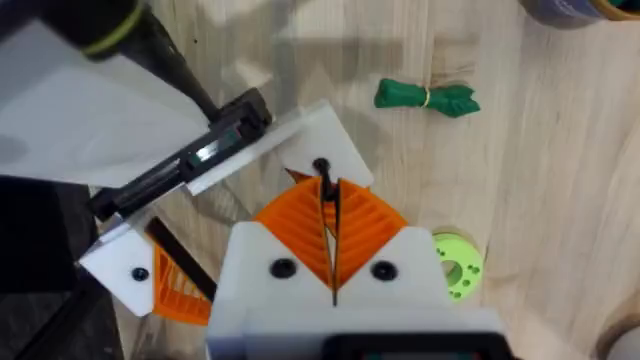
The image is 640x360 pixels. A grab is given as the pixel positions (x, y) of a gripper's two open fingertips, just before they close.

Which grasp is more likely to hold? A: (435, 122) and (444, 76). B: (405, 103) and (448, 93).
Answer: A

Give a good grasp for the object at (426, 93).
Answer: [[420, 116], [429, 76]]

